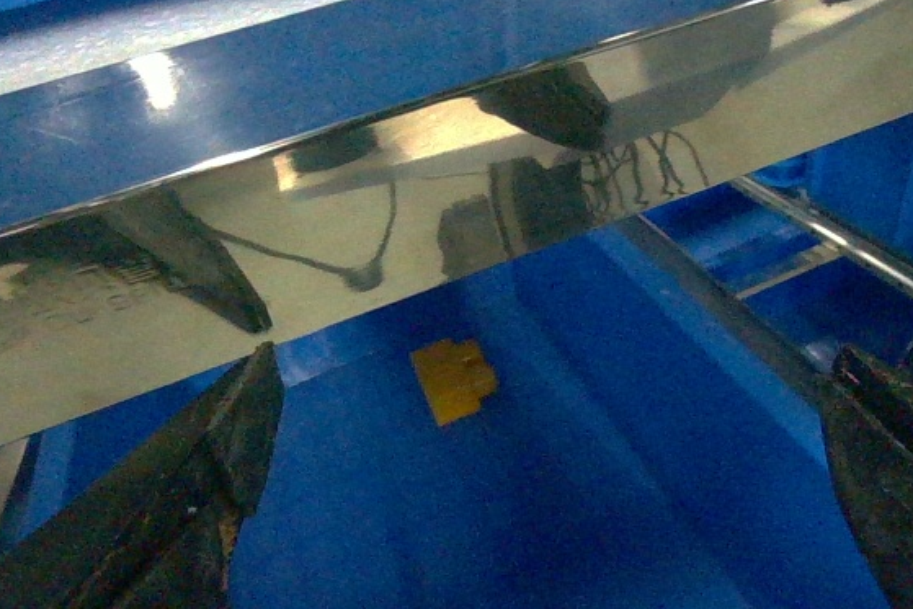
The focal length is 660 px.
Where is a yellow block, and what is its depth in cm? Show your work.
Position in the image: (454, 376)
Opposite edges: (441, 341), (472, 414)
Size in the image = sqrt((472 - 441)^2 + (414 - 341)^2) = 79 px
Physical size: about 6.9 cm
Distance = focal length * physical size / size in the image = 660 * 6.9 / 79 = 57.6 cm
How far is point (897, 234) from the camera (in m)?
0.616
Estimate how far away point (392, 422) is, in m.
0.556
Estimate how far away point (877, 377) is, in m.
0.087
